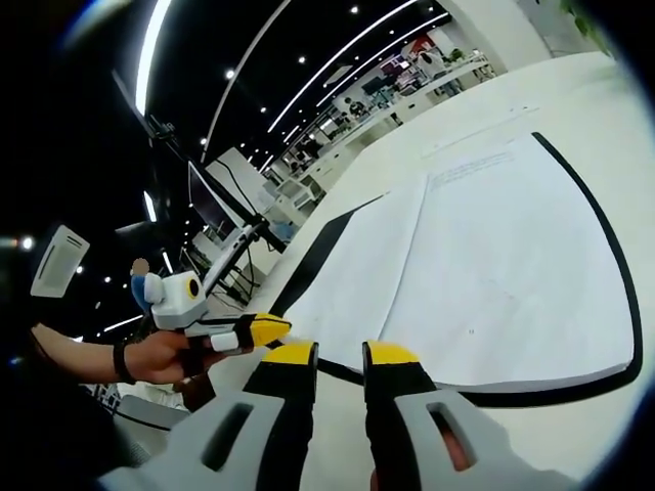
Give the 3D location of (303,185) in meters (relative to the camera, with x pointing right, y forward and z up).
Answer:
(-0.489, 3.166, 0.987)

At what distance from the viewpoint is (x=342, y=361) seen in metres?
0.172

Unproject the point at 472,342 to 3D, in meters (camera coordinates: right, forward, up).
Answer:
(0.082, 0.103, -0.055)

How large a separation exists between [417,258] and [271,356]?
6.38 inches

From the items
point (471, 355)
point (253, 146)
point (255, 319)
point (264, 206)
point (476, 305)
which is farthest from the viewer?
point (253, 146)

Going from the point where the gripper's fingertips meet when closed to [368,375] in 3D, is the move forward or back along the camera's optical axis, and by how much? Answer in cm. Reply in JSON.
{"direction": "back", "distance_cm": 4.7}

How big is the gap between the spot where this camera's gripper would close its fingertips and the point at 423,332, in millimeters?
59

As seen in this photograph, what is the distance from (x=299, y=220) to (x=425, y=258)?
358.0cm

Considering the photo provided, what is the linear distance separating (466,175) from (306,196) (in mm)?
3189

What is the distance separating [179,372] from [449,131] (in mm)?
674

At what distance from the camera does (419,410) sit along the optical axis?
5.2 cm

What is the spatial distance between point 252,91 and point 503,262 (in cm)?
478.6

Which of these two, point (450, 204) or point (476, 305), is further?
point (450, 204)

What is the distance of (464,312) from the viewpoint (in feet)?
0.401

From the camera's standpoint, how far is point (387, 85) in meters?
3.862

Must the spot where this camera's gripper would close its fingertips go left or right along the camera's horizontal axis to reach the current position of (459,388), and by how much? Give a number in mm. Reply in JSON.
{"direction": "right", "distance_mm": 68}

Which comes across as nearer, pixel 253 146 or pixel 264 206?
pixel 264 206

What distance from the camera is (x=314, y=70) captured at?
371.9cm

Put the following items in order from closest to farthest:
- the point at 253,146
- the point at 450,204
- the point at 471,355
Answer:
the point at 471,355 → the point at 450,204 → the point at 253,146

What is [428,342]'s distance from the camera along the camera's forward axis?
0.127 metres

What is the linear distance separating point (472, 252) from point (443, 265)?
0.091ft

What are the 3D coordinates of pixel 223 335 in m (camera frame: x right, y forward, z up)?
(-0.125, 0.206, -0.095)

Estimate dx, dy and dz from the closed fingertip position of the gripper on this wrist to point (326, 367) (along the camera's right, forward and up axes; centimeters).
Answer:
(-1.2, 6.5, -5.3)

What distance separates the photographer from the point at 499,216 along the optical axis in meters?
0.148

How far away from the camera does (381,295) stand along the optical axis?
20.2cm

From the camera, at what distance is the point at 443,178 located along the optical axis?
0.263 metres

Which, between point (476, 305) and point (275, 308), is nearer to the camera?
point (476, 305)
